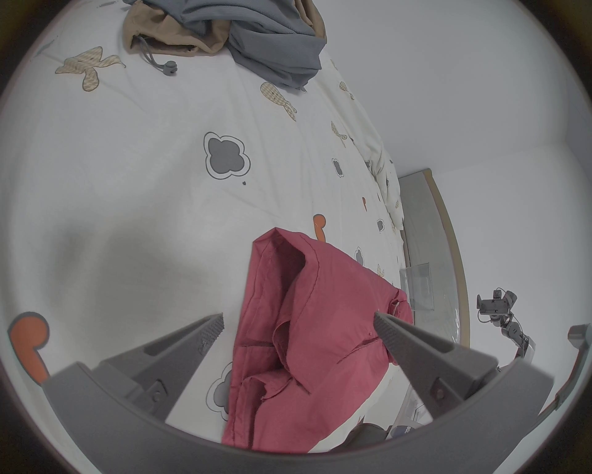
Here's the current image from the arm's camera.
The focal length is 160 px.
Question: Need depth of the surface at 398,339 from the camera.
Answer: Somewhere near 6.3 cm.

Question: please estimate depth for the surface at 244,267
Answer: It's about 11.2 cm away.

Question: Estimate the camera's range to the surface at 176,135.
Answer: Around 8.7 cm.

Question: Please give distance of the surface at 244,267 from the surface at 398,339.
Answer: Looks like 10.5 cm.

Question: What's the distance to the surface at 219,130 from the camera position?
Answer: Around 11.6 cm.

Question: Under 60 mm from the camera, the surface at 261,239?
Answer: nope

